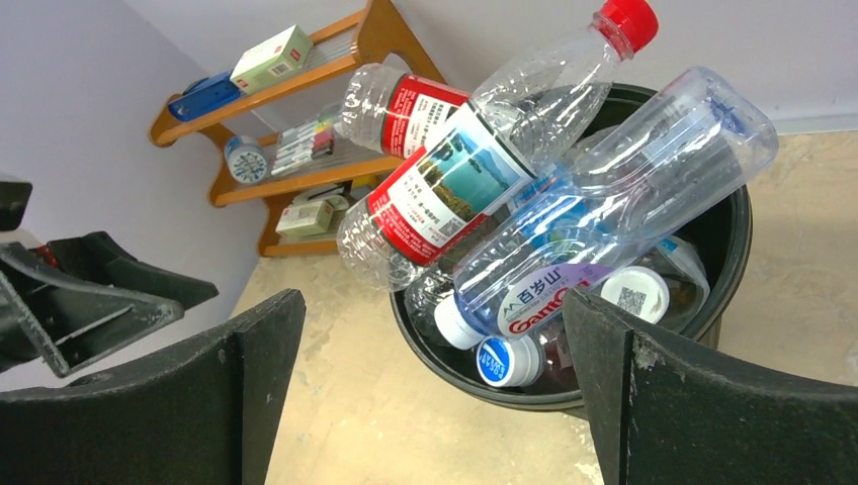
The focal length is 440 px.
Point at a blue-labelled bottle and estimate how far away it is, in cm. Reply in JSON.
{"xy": [692, 146], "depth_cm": 18.7}
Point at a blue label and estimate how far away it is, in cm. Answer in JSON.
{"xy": [493, 354], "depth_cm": 24.9}
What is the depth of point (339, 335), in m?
0.715
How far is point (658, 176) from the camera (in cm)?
19.6
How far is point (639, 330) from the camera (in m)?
0.100
